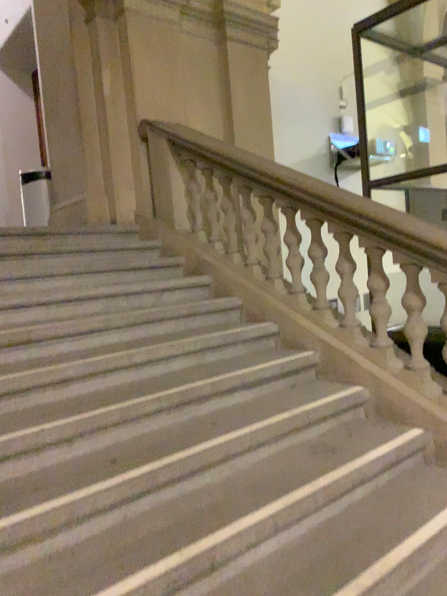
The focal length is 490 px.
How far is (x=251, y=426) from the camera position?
2107mm

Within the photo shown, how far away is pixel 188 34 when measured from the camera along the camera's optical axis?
457 centimetres

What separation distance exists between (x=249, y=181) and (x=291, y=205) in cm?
44

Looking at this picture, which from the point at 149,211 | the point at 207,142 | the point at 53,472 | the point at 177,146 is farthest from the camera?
the point at 149,211

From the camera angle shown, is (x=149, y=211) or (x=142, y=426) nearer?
(x=142, y=426)

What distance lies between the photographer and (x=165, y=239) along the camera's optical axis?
393cm

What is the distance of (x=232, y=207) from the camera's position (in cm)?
351

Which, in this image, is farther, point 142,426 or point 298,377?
point 298,377

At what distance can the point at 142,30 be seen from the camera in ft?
13.6

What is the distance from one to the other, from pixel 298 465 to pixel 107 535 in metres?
0.80

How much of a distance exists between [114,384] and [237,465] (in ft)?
2.16

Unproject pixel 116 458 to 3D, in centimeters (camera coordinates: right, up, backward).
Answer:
(-40, -62, -185)

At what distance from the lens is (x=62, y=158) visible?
4590 millimetres

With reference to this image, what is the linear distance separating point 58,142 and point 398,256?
3.44 metres

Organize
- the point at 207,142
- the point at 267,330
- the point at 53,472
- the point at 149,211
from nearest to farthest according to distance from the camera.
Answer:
the point at 53,472 → the point at 267,330 → the point at 207,142 → the point at 149,211

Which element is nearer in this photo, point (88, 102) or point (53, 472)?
point (53, 472)

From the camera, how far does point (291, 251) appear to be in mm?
3131

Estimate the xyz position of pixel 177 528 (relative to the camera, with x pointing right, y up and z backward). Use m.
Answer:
(-0.15, -0.77, -1.60)

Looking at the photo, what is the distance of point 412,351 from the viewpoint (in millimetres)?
2525

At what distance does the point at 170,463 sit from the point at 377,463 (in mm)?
894

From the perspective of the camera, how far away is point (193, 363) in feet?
8.37

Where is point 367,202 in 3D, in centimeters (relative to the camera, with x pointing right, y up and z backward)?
(77, 47, -262)

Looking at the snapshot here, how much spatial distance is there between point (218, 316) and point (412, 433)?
131 centimetres
